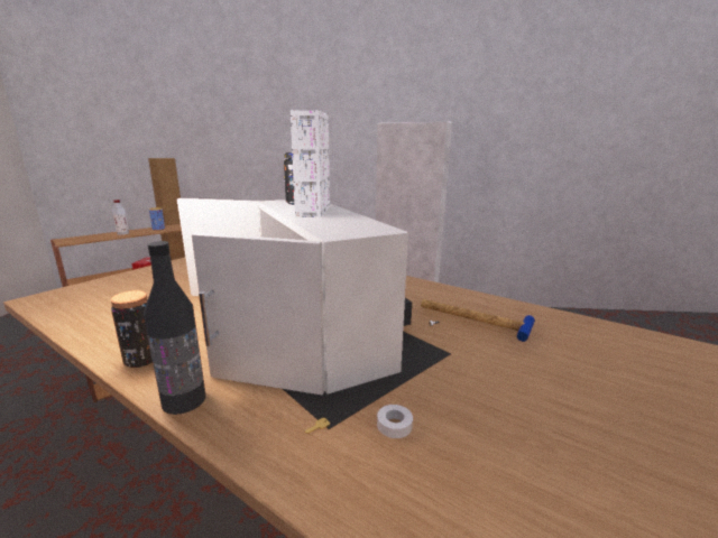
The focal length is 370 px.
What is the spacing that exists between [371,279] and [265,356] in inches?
9.90

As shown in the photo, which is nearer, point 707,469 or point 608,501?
point 608,501

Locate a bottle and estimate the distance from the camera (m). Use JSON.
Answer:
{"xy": [173, 337], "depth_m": 0.612}

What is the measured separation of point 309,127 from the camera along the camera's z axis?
0.76 meters

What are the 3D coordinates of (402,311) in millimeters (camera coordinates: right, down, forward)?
(86, 83, 737)

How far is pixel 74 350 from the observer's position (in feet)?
2.80

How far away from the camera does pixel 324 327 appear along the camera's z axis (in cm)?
67.3

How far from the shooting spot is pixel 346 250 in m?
0.64

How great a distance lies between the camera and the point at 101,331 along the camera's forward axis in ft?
3.08

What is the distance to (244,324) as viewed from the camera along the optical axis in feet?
2.28

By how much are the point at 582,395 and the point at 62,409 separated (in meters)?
2.46

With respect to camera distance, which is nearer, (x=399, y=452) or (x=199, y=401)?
(x=399, y=452)

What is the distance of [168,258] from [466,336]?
2.265 ft

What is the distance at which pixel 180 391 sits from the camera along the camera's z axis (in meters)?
0.64

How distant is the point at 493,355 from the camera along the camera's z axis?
85.0 centimetres

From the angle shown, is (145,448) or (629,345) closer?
(629,345)

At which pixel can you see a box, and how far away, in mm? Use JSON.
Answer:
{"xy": [310, 163], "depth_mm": 785}

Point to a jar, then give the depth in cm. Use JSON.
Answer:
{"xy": [131, 327], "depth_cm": 75.6}

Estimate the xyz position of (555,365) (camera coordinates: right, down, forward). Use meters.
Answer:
(0.430, 0.212, 0.814)

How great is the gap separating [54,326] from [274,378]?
26.33 inches
